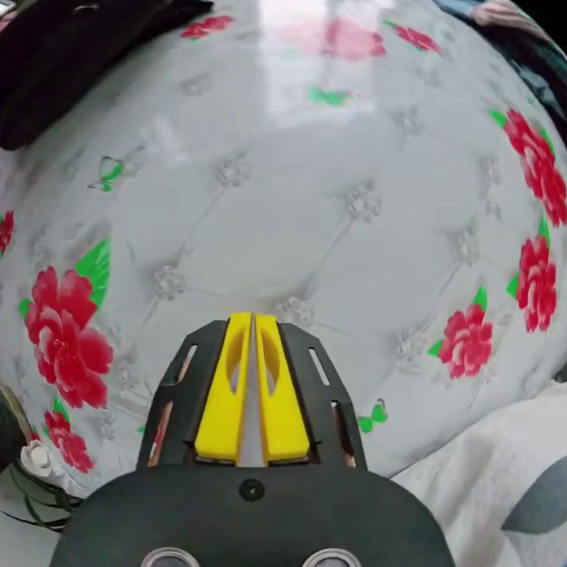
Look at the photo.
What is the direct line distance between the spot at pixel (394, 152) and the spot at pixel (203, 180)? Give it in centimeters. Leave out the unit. 19.8
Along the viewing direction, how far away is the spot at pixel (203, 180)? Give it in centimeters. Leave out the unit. 20.5
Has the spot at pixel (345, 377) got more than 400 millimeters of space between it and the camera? no
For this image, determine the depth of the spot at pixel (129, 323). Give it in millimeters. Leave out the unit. 205
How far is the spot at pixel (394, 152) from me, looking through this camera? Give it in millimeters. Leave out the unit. 205
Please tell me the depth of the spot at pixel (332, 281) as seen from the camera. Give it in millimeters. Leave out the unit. 205
